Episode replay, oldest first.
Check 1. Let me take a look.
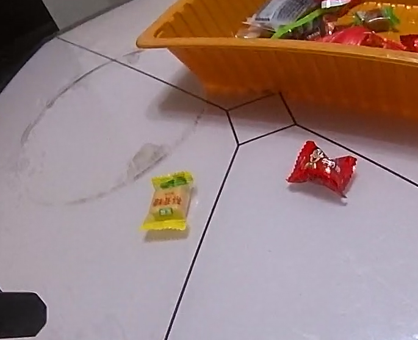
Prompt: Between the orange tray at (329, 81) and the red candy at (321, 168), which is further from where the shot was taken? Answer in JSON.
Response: {"answer": "orange tray"}

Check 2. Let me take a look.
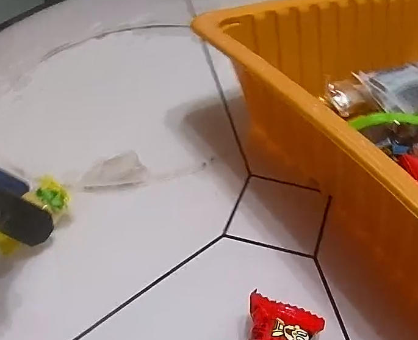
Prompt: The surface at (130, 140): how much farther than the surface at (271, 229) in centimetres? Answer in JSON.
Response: {"answer_cm": 5.8}

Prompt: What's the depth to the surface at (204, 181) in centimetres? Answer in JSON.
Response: {"answer_cm": 24.3}

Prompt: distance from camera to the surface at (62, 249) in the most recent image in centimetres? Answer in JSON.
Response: {"answer_cm": 21.3}

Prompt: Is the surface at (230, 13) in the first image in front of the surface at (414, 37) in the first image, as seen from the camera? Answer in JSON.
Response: {"answer": false}

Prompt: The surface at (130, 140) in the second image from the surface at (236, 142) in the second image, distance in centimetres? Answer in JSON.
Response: {"answer_cm": 6.4}

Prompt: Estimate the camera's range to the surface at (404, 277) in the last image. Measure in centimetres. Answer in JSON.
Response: {"answer_cm": 18.4}

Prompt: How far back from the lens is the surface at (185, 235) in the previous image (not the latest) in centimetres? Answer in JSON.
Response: {"answer_cm": 29.5}

